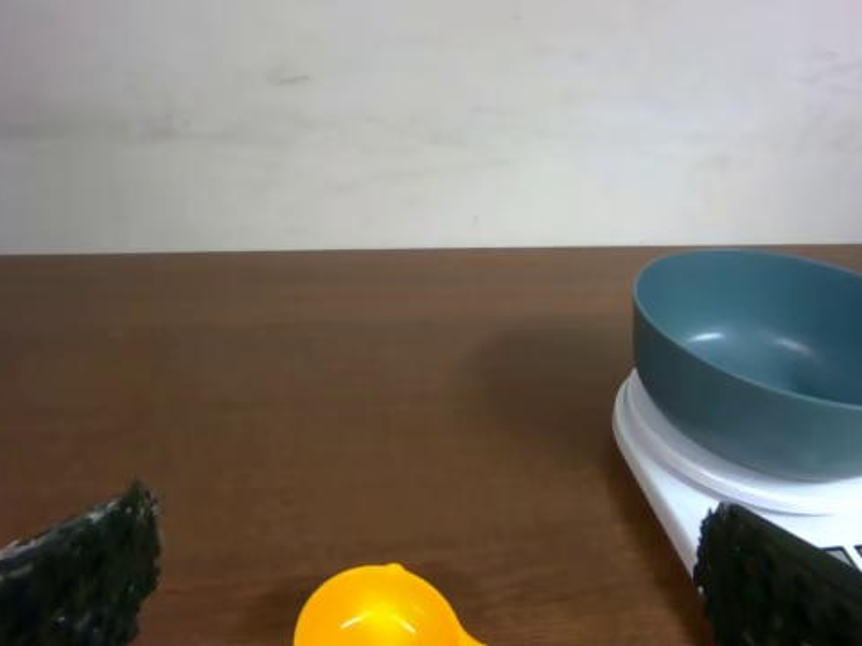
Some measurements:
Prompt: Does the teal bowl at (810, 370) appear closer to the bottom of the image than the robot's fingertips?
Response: no

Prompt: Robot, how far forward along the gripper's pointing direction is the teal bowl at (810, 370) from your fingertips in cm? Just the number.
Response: 24.6

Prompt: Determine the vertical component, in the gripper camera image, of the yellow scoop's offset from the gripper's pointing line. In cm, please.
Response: 14.1 down

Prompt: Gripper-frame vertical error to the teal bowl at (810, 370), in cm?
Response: 11.5 down

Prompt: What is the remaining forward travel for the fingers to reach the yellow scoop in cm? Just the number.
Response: 9.5

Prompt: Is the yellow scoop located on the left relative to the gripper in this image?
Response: yes

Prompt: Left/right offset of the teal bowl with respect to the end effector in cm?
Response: 23.5 to the right

